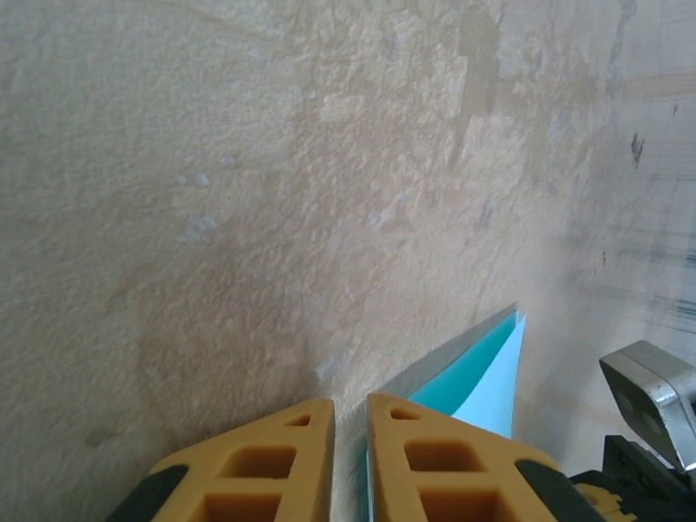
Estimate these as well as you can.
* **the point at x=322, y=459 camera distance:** 65 millimetres
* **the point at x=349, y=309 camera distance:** 98 millimetres
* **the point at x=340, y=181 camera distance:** 89 millimetres
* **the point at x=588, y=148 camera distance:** 196 millimetres
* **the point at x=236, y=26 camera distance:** 67 millimetres
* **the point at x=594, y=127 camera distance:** 197 millimetres
